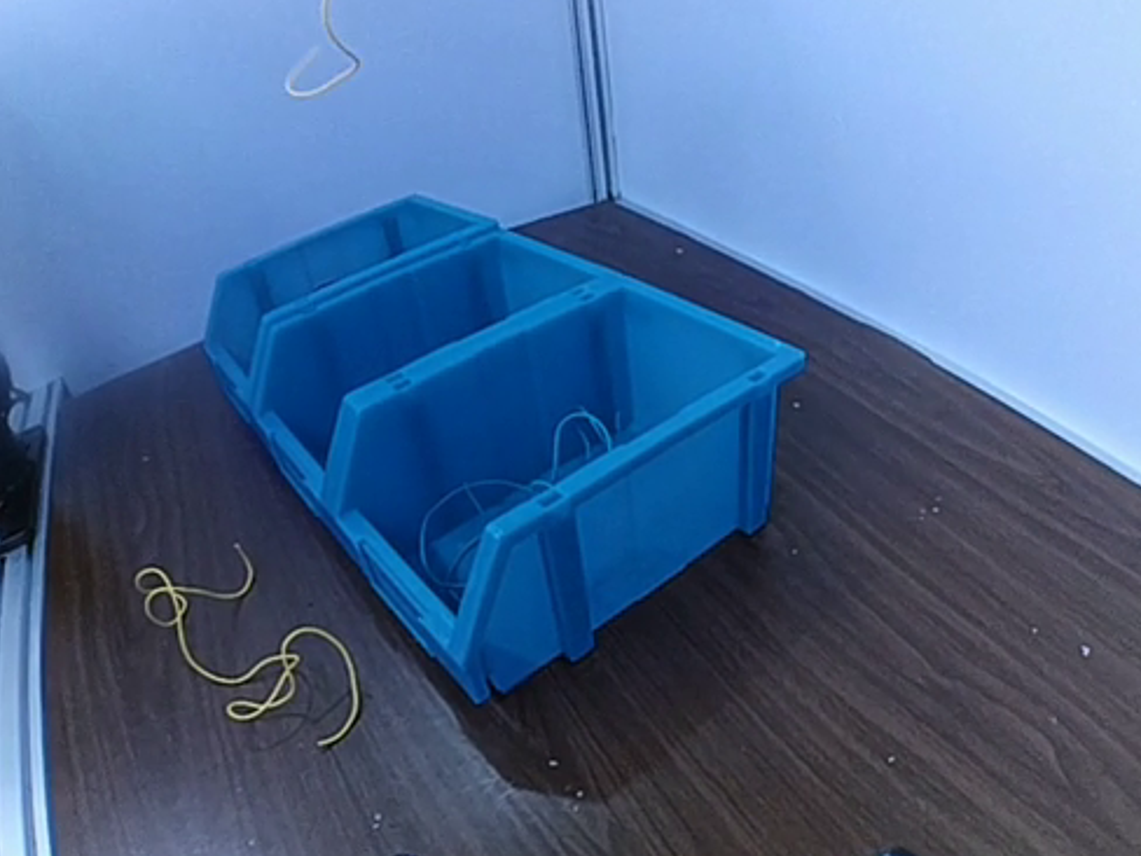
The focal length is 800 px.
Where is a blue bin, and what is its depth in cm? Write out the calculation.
Pixel: (515, 468)
Opposite edges: (485, 329), (667, 579)
Apparent span = √((667 - 485)² + (579 - 329)²) = 309 px
Physical span ≈ 18.1 cm
Depth = focal length × physical span / apparent span = 800 × 18.1 / 309 = 46.9 cm
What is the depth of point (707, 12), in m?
0.71
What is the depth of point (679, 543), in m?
0.44
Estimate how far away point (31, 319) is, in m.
0.69
